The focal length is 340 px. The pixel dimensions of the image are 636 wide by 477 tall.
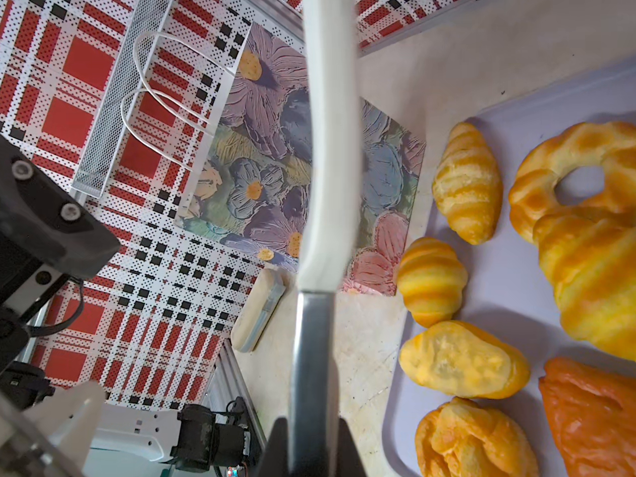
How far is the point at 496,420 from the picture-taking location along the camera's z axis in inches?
10.15

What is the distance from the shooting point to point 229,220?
0.343 meters

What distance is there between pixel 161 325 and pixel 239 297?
0.201 m

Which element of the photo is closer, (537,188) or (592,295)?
(592,295)

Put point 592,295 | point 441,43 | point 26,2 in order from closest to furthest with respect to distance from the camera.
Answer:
point 592,295 → point 441,43 → point 26,2

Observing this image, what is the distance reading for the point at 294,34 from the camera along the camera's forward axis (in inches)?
31.10

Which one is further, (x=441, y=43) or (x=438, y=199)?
(x=441, y=43)

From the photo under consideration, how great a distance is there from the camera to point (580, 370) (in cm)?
23.7

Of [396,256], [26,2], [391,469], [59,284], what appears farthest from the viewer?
[26,2]

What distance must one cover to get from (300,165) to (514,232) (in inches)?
8.77

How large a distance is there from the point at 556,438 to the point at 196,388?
85.5cm

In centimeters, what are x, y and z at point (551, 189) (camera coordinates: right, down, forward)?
(20.0, -3.9, 30.4)

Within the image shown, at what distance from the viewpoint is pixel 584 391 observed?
22.5 centimetres

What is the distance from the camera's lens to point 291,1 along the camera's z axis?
0.739 meters

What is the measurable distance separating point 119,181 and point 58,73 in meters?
0.209

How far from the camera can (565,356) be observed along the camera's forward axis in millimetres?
267

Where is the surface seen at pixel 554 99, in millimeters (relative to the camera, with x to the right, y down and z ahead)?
(229, -126, 346)

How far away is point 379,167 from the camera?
44.3cm

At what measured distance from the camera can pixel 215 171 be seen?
33.4cm

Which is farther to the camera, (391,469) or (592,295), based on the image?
(391,469)

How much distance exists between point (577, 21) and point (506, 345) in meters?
0.317

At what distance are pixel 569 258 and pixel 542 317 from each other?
73 millimetres

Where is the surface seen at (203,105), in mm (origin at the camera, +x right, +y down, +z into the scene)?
(-259, -278, 754)
